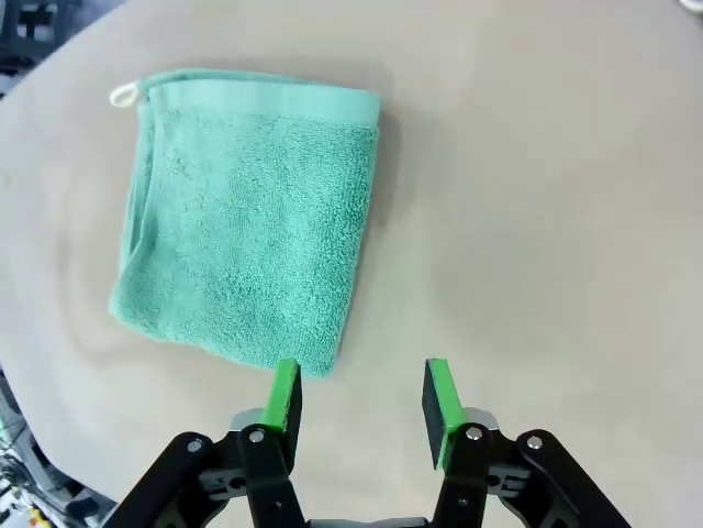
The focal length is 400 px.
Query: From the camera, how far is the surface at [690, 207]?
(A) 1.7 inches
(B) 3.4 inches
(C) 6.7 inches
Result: (C)
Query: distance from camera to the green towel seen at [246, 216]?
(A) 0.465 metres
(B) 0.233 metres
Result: (B)
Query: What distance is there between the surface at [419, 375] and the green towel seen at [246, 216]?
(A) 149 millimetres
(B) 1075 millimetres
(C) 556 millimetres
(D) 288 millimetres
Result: (A)
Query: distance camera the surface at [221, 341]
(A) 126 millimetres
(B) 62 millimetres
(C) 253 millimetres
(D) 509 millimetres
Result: (C)
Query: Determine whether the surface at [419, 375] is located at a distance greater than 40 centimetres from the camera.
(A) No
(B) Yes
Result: (A)
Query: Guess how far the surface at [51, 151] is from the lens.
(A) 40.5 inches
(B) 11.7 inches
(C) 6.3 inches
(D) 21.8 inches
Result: (B)
